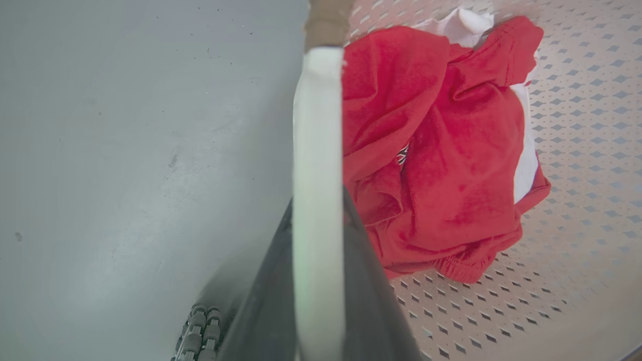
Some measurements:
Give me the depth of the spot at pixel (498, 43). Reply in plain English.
20 cm or so.
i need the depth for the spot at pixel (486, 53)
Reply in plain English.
It's roughly 21 cm from the lens.
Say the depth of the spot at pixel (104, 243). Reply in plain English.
Maybe 22 cm.
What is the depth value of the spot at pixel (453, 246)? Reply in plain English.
About 23 cm.
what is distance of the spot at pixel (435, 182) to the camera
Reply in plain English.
Estimated at 21 cm.
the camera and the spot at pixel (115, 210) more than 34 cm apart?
no
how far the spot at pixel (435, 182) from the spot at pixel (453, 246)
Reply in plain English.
About 6 cm.
